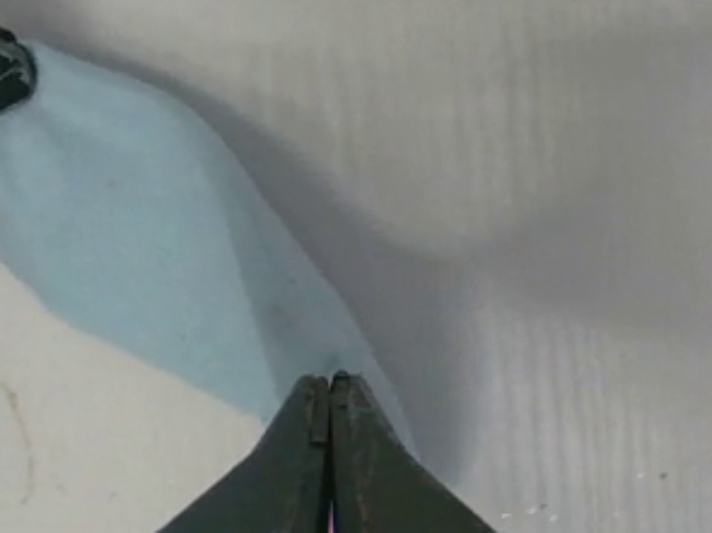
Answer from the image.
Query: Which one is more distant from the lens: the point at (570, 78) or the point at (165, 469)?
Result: Comparing the point at (570, 78) with the point at (165, 469), the object at greater depth is the point at (165, 469).
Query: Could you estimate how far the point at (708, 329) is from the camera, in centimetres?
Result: The depth of the point at (708, 329) is 18.1 cm.
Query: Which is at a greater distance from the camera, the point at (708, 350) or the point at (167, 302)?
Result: Between the point at (708, 350) and the point at (167, 302), the more distant from the lens is the point at (167, 302).
